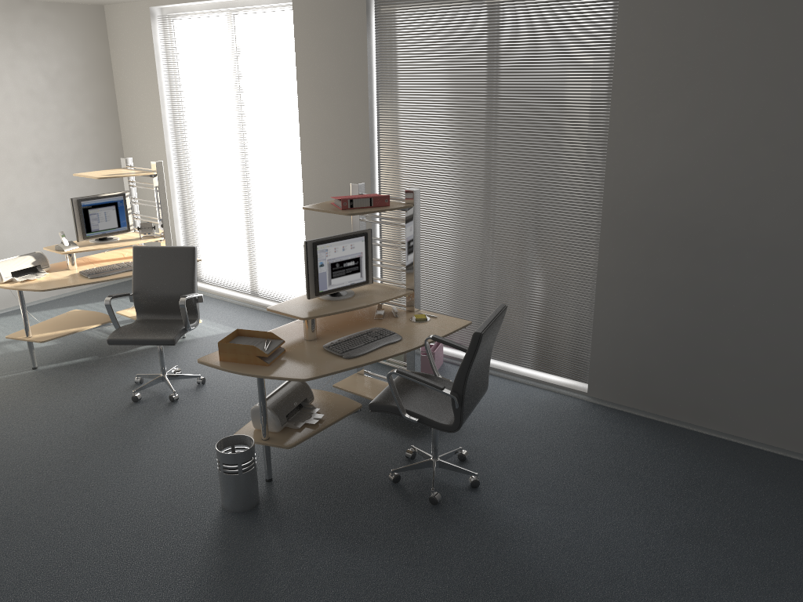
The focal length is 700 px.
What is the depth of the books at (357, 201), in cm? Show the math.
Edges: (332, 203), (390, 199)
Actual span ~ 37.2 cm
Apparent span = sqrt((390 - 332)**2 + (203 - 199)**2) = 58 px
Depth = focal length * actual span / apparent span = 700 * 37.2 / 58 = 449.0 cm
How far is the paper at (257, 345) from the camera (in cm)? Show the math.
Edges: (229, 341), (279, 346)
Actual span ~ 29.1 cm
Apparent span = sqrt((279 - 229)**2 + (346 - 341)**2) = 50 px
Depth = focal length * actual span / apparent span = 700 * 29.1 / 50 = 407.4 cm
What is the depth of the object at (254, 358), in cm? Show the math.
Edges: (219, 357), (284, 351)
Actual span ~ 38.0 cm
Apparent span = sqrt((284 - 219)**2 + (357 - 351)**2) = 65 px
Depth = focal length * actual span / apparent span = 700 * 38.0 / 65 = 409.2 cm
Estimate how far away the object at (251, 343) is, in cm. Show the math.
Edges: (220, 339), (280, 346)
Actual span ~ 34.7 cm
Apparent span = sqrt((280 - 220)**2 + (346 - 339)**2) = 60 px
Depth = focal length * actual span / apparent span = 700 * 34.7 / 60 = 404.8 cm
